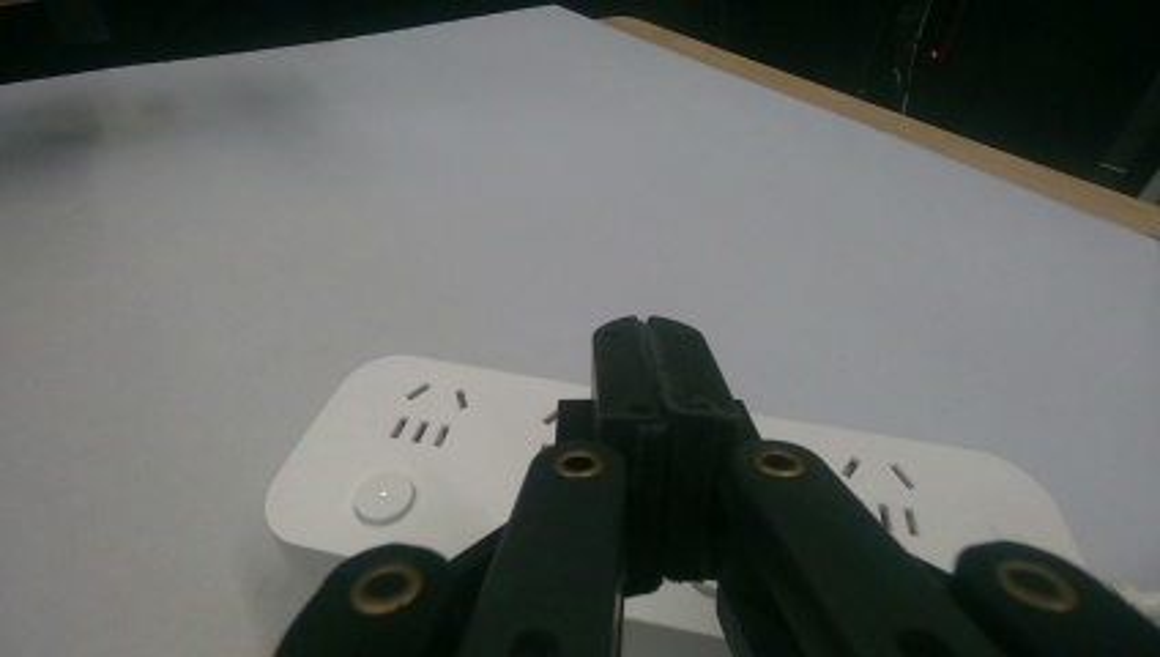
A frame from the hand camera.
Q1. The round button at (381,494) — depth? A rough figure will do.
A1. Its depth is about 0.15 metres.

